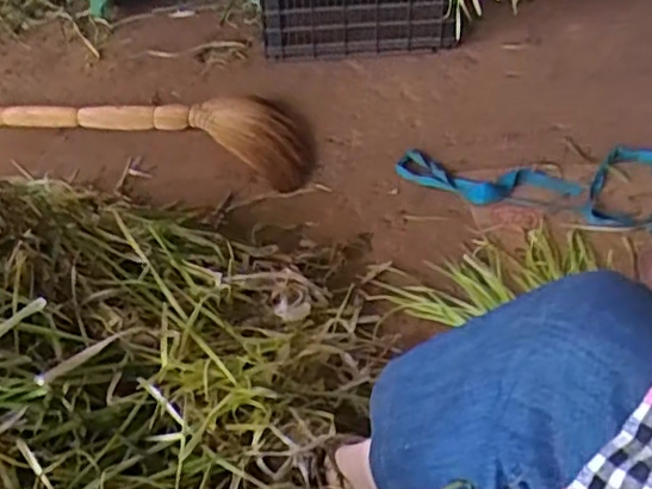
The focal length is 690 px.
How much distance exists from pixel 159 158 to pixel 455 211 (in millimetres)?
606

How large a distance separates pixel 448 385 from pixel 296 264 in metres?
0.492

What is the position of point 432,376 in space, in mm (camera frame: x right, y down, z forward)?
(95, 118, 623)

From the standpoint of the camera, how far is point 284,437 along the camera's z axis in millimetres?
756

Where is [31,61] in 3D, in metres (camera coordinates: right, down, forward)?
(-0.689, -0.428, 1.582)

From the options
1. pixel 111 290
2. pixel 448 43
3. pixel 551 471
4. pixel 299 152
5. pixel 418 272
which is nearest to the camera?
pixel 551 471

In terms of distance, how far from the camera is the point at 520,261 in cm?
107.7

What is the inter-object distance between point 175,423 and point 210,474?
70 mm

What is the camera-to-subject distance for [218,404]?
756 millimetres

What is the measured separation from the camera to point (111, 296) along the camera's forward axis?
0.835m

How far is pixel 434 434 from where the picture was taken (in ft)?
1.901

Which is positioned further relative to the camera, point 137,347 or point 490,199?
point 490,199

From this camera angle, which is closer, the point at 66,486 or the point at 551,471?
the point at 551,471

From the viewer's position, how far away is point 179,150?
136.2 centimetres

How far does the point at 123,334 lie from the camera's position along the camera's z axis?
0.780 m

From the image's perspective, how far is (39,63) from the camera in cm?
156.6

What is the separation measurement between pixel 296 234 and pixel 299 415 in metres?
0.408

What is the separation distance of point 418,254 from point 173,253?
399 millimetres

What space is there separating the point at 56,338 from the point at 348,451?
344mm

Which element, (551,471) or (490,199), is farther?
(490,199)

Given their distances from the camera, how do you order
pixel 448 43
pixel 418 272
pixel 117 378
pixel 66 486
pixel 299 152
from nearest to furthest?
pixel 66 486 → pixel 117 378 → pixel 418 272 → pixel 299 152 → pixel 448 43

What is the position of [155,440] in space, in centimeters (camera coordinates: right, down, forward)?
(-18.2, 21.0, 72.9)

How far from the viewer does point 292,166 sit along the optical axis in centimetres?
123.7
